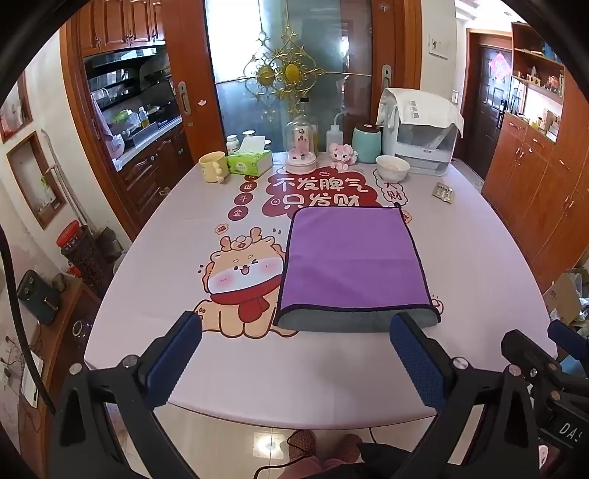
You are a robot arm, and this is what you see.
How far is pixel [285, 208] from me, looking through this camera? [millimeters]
593 mm
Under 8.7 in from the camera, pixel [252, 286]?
No
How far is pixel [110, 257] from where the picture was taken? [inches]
51.4 in
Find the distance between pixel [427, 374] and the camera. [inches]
2.7 in
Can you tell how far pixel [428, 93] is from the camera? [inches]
20.6 in
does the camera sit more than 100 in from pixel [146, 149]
No
